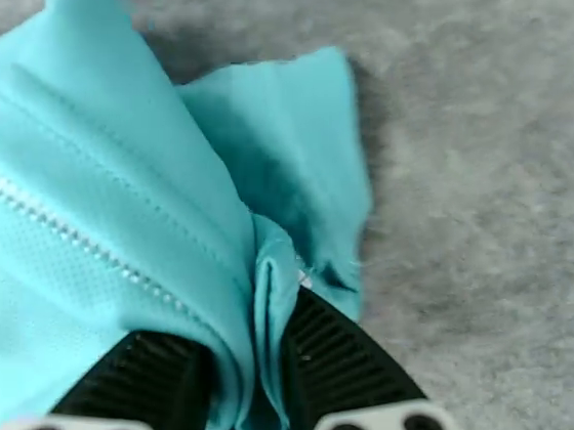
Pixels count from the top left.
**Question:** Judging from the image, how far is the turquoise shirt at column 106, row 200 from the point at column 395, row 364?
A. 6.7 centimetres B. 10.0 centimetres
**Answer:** A.

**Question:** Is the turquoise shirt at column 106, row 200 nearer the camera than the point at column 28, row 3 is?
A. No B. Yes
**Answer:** B.

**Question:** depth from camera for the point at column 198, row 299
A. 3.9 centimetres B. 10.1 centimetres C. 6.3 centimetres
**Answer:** B.

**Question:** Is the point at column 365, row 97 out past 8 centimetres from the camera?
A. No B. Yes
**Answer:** B.

